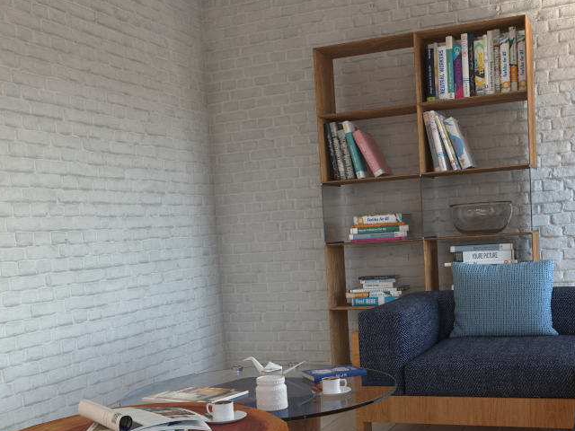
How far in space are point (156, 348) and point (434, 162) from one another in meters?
2.13

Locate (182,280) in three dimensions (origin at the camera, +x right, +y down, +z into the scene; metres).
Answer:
(-0.72, 0.45, 5.40)

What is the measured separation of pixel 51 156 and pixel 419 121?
217cm

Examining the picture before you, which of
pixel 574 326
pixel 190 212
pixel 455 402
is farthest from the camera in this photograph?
pixel 190 212

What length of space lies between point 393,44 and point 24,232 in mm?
2582

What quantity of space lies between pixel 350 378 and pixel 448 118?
229 centimetres

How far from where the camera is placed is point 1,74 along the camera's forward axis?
4012mm

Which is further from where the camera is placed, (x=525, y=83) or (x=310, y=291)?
(x=310, y=291)

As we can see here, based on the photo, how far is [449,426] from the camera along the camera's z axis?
380 cm

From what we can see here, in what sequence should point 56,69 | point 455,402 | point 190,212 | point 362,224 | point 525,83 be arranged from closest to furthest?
point 455,402 < point 56,69 < point 525,83 < point 362,224 < point 190,212

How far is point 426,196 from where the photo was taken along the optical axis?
4984mm

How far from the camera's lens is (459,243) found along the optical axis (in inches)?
205

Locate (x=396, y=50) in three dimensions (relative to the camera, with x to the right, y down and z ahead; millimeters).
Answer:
(730, -1086, 5374)

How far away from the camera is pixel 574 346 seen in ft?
11.8

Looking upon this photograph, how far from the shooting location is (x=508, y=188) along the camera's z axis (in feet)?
16.6

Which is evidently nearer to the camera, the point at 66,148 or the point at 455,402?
the point at 455,402

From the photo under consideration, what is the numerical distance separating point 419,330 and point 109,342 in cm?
191

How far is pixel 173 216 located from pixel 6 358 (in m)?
1.79

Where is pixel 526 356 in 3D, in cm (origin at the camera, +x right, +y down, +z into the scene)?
(106, 62, 338)

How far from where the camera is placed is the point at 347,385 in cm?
297

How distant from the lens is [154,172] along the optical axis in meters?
5.19

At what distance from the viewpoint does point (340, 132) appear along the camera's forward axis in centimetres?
520
